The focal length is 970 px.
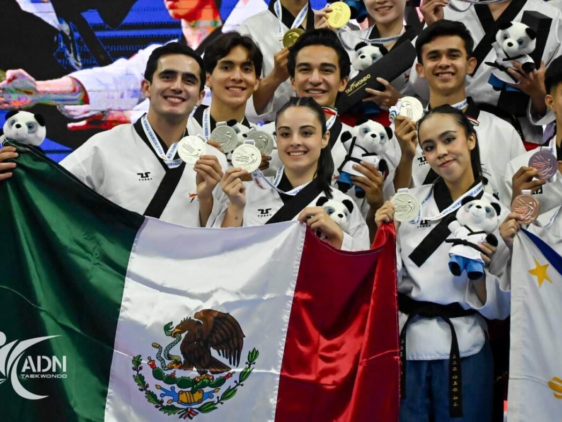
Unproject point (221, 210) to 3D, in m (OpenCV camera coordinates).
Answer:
(-0.29, 0.00, 4.66)

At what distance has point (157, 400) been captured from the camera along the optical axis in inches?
156

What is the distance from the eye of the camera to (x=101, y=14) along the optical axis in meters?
6.57

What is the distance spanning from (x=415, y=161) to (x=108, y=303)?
180 centimetres

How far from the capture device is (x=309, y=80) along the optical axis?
513 centimetres

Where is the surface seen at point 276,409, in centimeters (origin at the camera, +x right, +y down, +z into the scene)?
(-2, 80, 391)

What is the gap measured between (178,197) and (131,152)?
0.35 meters

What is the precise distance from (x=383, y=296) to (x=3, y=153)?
1.76 meters

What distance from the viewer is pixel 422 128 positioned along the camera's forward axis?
14.9 ft

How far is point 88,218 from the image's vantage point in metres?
4.22

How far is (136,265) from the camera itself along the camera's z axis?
4.17m

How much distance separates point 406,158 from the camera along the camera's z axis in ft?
15.5

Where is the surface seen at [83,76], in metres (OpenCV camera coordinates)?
(-1.33, -0.90, 6.53)

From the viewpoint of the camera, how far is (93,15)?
6575 mm

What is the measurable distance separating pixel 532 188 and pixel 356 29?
2070mm

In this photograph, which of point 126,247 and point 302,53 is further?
point 302,53

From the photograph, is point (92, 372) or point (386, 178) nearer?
point (92, 372)

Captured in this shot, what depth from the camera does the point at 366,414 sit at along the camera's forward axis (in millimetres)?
3874

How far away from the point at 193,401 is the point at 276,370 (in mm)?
358

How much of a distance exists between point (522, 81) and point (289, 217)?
1.56m
